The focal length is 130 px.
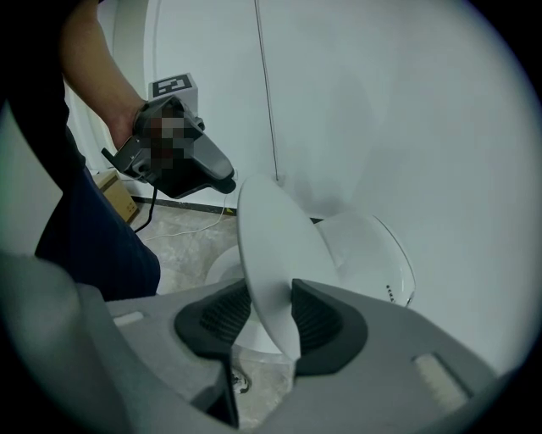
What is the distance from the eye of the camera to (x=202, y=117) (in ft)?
2.151

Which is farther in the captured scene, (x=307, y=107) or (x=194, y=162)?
(x=307, y=107)

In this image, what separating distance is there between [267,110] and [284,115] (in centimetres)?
10.7

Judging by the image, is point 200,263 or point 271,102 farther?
point 200,263

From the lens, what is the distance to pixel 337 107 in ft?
1.827

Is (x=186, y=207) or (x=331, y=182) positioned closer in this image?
(x=331, y=182)

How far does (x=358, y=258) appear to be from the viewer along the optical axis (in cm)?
36.4

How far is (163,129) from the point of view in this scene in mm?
100

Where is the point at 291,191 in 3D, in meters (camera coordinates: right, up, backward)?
(0.160, 0.188, -0.986)

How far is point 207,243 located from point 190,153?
1.000 m

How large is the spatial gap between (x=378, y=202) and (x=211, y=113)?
1181 millimetres

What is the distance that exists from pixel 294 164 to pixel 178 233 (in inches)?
44.38

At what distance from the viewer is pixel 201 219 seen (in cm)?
113.2

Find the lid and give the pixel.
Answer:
(275, 247)

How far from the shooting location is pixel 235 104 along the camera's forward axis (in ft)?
1.985

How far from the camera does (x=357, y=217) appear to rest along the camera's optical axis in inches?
15.24

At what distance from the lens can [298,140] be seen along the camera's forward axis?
0.724m

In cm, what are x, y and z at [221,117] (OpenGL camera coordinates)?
(-31.1, 61.0, -65.8)
